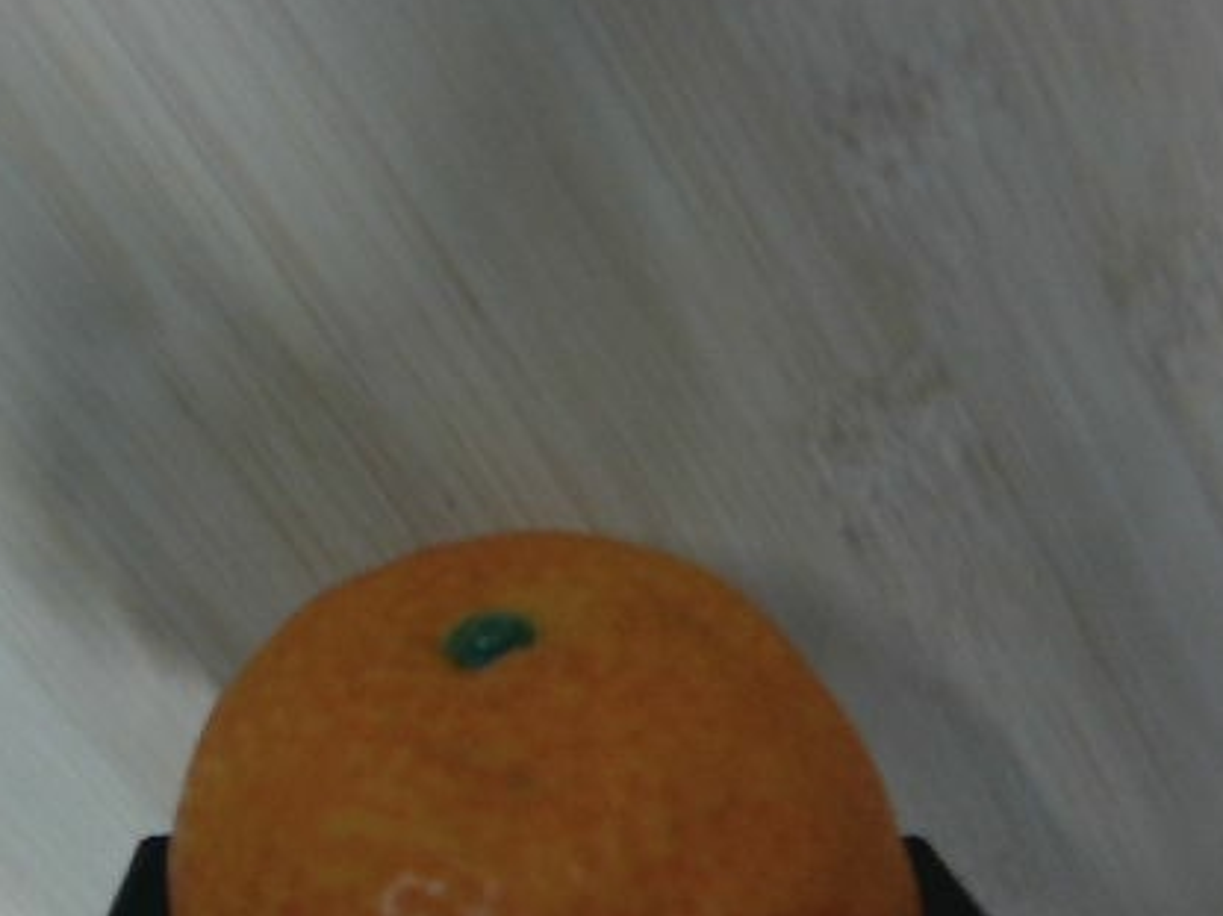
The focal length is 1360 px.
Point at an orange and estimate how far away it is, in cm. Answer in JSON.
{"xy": [534, 835], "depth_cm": 11.1}
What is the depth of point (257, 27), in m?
0.157
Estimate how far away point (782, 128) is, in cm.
15.5
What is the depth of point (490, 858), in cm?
11.0
